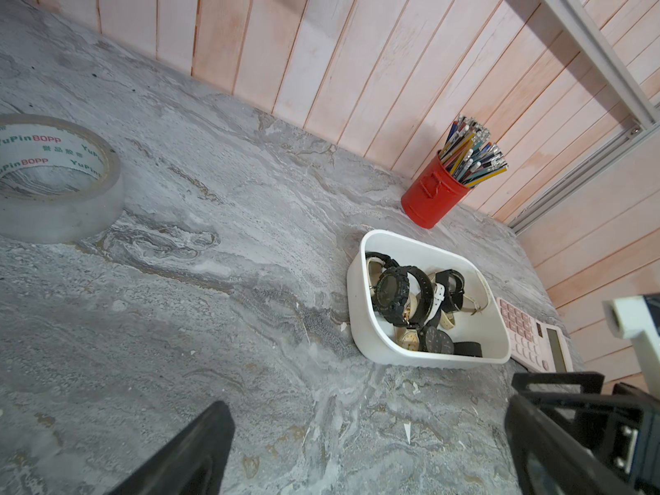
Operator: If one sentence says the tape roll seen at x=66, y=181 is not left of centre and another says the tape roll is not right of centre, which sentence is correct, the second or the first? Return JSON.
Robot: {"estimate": "the second"}
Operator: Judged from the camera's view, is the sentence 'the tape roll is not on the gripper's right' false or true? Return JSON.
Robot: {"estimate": "true"}
